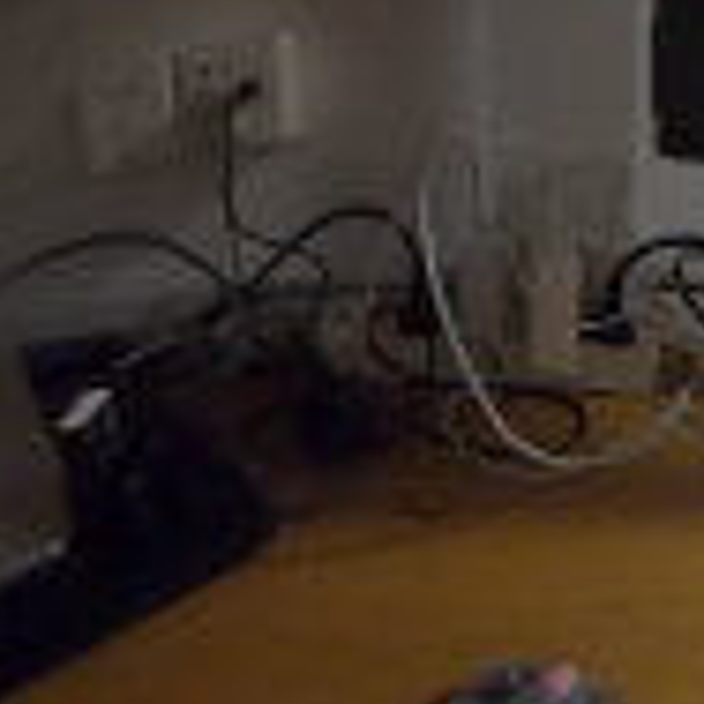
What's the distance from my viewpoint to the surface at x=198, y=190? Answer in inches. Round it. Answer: 21 in
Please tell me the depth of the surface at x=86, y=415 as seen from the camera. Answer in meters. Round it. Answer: 0.27 m
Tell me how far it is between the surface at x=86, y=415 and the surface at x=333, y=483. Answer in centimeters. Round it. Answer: 15 cm
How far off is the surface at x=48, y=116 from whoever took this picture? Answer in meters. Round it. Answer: 0.51 m
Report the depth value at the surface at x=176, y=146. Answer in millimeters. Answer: 485 mm
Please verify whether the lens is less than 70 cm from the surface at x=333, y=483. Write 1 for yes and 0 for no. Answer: 1
